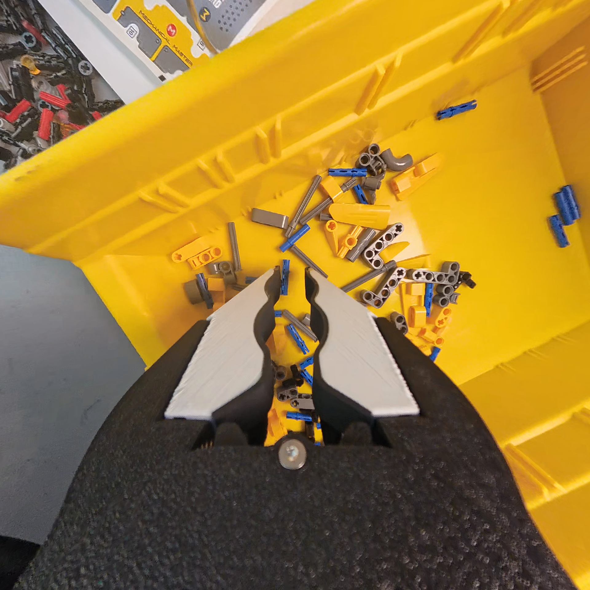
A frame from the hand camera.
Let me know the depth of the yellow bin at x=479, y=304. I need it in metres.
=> Looks like 0.179 m.
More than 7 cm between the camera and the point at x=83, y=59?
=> yes
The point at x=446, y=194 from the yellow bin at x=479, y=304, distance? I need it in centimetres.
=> ~8.2 cm
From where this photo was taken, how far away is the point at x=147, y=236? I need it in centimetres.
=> The depth is 11.8 cm.
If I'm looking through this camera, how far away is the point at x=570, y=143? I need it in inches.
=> 6.1 in or so.
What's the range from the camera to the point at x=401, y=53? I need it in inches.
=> I'd estimate 3.3 in.
